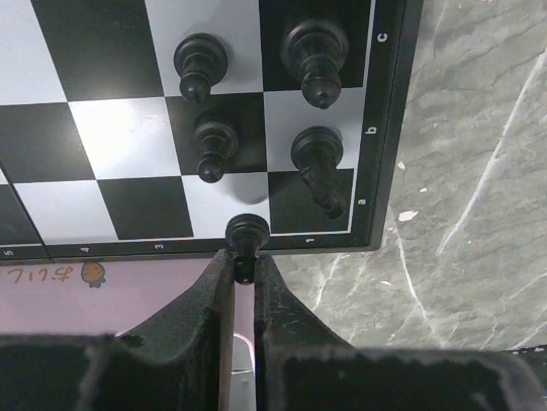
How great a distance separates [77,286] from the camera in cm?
18.1

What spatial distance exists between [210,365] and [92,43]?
0.102 meters

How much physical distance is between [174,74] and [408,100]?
85mm

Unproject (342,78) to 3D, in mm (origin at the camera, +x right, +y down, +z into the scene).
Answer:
(21, -40, 137)

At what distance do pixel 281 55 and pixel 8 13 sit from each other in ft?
0.256

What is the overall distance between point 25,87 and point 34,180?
0.124 feet

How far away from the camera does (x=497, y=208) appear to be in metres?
0.197

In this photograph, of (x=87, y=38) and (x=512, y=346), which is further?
(x=512, y=346)

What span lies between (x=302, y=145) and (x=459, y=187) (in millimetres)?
83

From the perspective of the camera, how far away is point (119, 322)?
17.0cm

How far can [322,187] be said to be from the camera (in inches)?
5.61

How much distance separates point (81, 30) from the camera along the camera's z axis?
0.124 metres

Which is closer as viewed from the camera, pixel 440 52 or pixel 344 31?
pixel 344 31

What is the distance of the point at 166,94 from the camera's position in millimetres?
138

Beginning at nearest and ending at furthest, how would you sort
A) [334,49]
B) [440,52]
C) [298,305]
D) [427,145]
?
[298,305]
[334,49]
[440,52]
[427,145]

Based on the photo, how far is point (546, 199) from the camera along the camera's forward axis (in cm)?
19.4

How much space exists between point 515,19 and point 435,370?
14.9 centimetres

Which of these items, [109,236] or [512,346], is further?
[512,346]

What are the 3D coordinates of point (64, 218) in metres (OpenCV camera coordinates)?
(-0.083, 0.005, 0.172)

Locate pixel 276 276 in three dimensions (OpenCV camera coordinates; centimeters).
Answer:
(0.1, 1.9, 11.6)

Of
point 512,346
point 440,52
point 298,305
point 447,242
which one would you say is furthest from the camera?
point 512,346

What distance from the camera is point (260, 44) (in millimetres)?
129

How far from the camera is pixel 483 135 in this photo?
17.2cm
